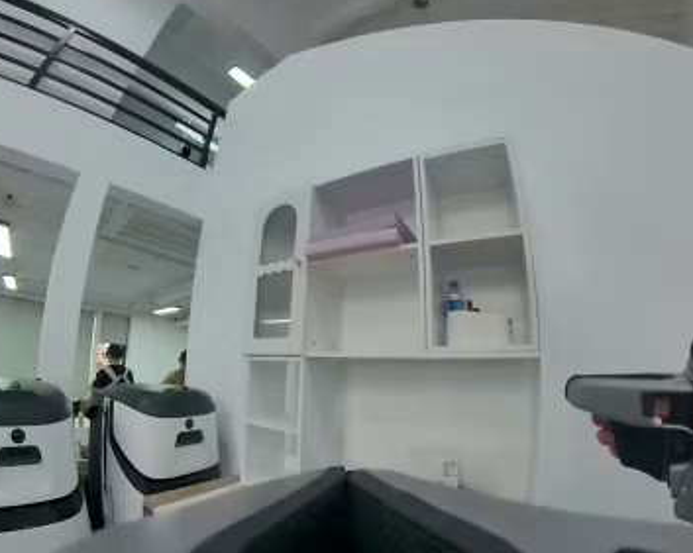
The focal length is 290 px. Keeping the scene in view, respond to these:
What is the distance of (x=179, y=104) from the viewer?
2.48 metres

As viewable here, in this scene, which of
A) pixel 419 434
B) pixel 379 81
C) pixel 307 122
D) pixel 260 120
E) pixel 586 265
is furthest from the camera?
pixel 260 120

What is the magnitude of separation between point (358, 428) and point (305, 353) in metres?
0.41

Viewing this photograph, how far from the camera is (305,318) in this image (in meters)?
0.98

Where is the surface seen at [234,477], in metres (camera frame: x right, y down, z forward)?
(-0.515, 0.896, 1.092)

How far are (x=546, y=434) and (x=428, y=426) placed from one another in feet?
1.29

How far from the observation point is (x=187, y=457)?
3.807 feet

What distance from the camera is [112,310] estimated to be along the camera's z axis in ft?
15.52

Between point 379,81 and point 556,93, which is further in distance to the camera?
point 379,81

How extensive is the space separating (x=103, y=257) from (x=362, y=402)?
3963 millimetres

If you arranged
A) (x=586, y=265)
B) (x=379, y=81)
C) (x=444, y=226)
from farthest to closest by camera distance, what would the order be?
1. (x=379, y=81)
2. (x=444, y=226)
3. (x=586, y=265)

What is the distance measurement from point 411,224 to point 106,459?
1.77m

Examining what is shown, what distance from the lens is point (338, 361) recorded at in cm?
113.9

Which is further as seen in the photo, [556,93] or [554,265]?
[556,93]

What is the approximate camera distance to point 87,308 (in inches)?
175.75

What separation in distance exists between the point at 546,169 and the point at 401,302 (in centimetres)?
74.2

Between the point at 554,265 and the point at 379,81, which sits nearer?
the point at 554,265

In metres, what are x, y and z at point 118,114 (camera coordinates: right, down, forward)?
(-1.828, -1.399, 1.978)

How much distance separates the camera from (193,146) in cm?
258.0

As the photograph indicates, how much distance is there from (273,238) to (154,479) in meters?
1.21

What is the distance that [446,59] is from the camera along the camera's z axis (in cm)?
139.9

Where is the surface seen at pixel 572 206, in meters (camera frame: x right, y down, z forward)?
(0.765, -0.263, 0.878)

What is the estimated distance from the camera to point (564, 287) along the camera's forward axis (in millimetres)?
826
